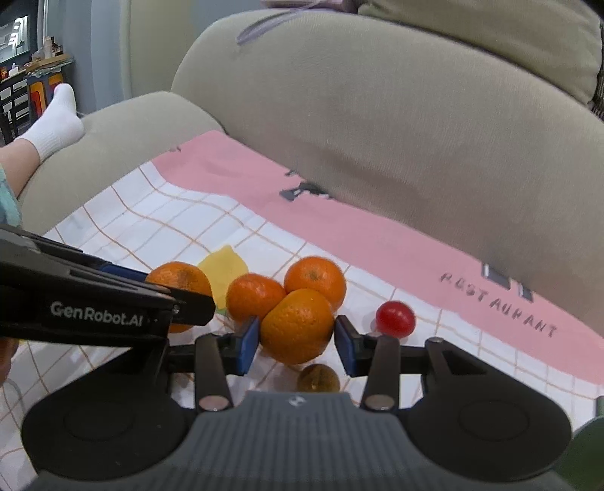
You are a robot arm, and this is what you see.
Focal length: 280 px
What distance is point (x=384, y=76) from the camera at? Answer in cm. about 30.5cm
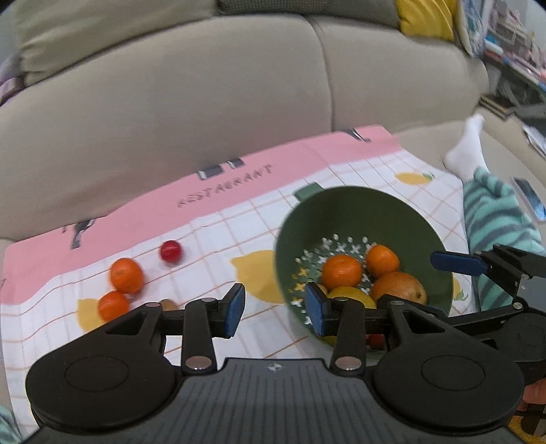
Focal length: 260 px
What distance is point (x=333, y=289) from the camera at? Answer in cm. about 26.7cm
